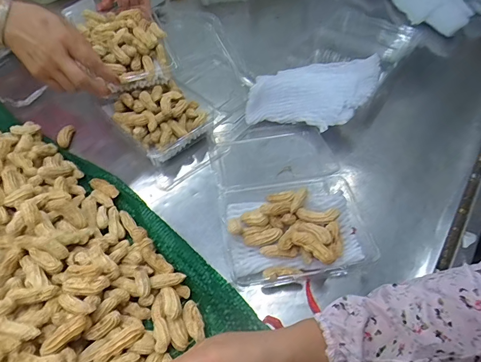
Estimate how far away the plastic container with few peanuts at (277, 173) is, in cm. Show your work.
Opposite edges: (282, 126), (307, 277)
Actual span ~ 20.2 cm
Span in the image = sqrt((307 - 282)**2 + (277 - 126)**2) = 153 px
Focal length ~ 350 px
Depth = focal length * actual span / span in the image = 350 * 20.2 / 153 = 46.2 cm
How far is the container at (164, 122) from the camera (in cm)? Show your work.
Opposite edges: (117, 92), (178, 154)
Actual span ~ 13.1 cm
Span in the image = sqrt((178 - 117)**2 + (154 - 92)**2) = 87 px
Depth = focal length * actual span / span in the image = 350 * 13.1 / 87 = 52.7 cm
